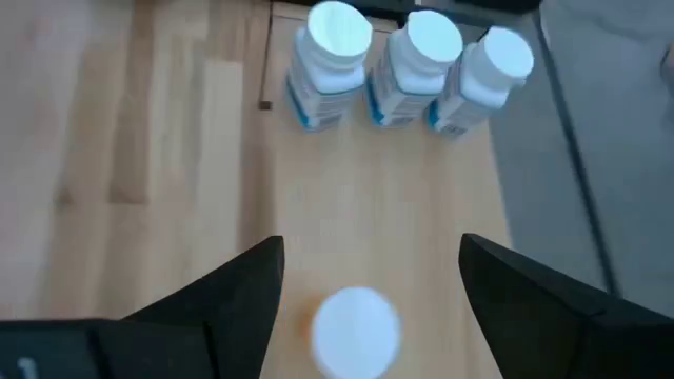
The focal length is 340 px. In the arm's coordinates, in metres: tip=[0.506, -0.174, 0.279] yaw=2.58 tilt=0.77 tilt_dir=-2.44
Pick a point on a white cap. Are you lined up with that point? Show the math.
White cap: at (356, 324)
Spot straight below the gripper: (298, 288)
Gap right in the image: about 0.018 m
Gap up in the image: about -0.023 m
Image right, in the arm's axes = (cos(yaw), sin(yaw)) = (cos(2.58), sin(2.58)) = (-0.846, 0.533)
Image up, in the arm's axes = (-sin(yaw), cos(yaw)) = (-0.533, -0.846)
Move = gap right * image right + gap up * image up = 0.018 * (-0.846, 0.533) + (-0.023) * (-0.533, -0.846) = (-0.003, 0.029) m
Goal = tip + move = (0.506, -0.174) + (-0.003, 0.029) = (0.503, -0.145) m
Length of the move = sqrt((-0.003)^2 + 0.029^2) = 0.029 m
Lined up (within 0.02 m)? 0.029 >= 0.02, so no
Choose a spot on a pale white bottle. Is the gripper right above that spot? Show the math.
Pale white bottle: at (492, 68)
Spot straight below the gripper: (298, 288)
Gap right in the image: about 0.108 m
Gap up in the image: about 0.136 m
Image right, in the arm's axes = (cos(yaw), sin(yaw)) = (cos(2.58), sin(2.58)) = (-0.846, 0.533)
Image up, in the arm's axes = (-sin(yaw), cos(yaw)) = (-0.533, -0.846)
Move = gap right * image right + gap up * image up = 0.108 * (-0.846, 0.533) + 0.136 * (-0.533, -0.846) = (-0.164, -0.057) m
Goal = tip + move = (0.506, -0.174) + (-0.164, -0.057) = (0.342, -0.231) m
Length of the move = sqrt((-0.164)^2 + (-0.057)^2) = 0.174 m
Lined up (within 0.02 m)? 0.174 >= 0.02, so no
